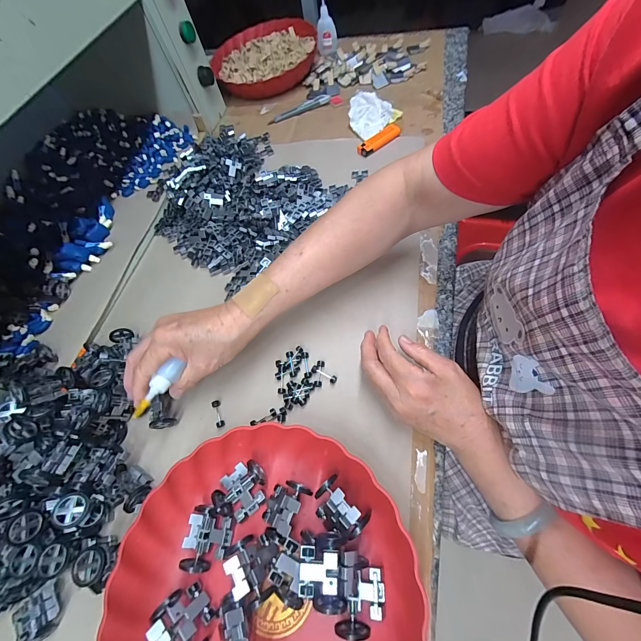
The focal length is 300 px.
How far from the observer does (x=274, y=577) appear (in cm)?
24.2

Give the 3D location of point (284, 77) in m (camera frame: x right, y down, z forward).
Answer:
(-0.072, -0.494, 0.611)

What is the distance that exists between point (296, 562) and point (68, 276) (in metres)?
0.49

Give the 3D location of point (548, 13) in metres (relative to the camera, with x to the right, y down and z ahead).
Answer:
(1.395, -1.879, 1.841)

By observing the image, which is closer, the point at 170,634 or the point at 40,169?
the point at 170,634

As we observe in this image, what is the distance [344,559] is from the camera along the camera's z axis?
0.799 feet

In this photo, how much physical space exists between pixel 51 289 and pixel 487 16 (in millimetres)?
2610

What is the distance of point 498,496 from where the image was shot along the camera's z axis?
0.26m

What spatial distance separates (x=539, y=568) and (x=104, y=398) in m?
0.44

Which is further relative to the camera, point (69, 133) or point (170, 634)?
point (69, 133)

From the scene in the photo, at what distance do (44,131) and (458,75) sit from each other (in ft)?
2.69

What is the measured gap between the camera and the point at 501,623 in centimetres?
80.0

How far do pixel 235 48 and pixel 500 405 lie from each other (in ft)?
2.85

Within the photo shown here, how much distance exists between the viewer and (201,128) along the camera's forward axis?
59.0 cm

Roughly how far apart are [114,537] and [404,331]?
1.237ft

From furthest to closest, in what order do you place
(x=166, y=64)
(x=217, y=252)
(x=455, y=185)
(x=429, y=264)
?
(x=166, y=64)
(x=217, y=252)
(x=429, y=264)
(x=455, y=185)

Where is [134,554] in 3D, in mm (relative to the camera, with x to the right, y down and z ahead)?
(-161, 203, 261)

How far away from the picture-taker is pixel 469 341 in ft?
1.24

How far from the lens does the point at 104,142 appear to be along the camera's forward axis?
0.57 meters

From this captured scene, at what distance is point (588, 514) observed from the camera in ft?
0.63

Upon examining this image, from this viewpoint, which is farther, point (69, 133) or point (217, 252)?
point (69, 133)

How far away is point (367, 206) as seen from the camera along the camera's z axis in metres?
0.30

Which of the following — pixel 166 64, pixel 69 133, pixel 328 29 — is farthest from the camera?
pixel 328 29
